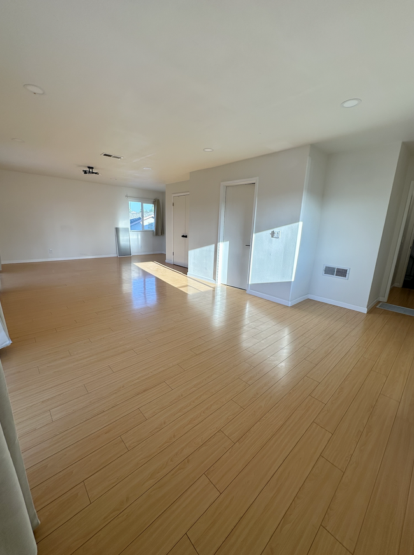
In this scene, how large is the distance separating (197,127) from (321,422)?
3.46 metres

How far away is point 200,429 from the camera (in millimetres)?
1569

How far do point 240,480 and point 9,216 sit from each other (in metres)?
8.40

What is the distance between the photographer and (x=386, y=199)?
3.41 m

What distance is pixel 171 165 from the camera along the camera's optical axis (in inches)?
197

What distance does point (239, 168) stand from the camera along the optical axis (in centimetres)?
446

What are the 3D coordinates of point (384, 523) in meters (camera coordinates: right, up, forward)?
(0.88, -1.22, 1.10)

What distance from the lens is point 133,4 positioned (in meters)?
1.32

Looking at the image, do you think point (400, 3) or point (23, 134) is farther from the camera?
point (23, 134)

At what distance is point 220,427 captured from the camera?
1589 mm

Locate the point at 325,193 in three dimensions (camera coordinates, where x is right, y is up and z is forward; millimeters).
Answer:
(2161, 1532, 4047)

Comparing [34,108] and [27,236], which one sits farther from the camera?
[27,236]

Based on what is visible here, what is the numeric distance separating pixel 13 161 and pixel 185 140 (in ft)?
15.3

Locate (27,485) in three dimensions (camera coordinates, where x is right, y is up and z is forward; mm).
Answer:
(-762, -882, 941)

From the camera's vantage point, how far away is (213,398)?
1.85 metres

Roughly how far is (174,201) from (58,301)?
4.62m

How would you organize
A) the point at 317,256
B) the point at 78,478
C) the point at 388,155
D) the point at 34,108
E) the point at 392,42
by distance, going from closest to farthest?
1. the point at 78,478
2. the point at 392,42
3. the point at 34,108
4. the point at 388,155
5. the point at 317,256

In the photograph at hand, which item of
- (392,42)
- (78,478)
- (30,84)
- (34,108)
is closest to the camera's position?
(78,478)

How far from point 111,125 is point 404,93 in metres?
3.28

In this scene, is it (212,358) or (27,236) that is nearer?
(212,358)

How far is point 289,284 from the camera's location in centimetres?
395

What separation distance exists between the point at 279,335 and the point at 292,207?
2154 millimetres

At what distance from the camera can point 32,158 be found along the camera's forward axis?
487cm
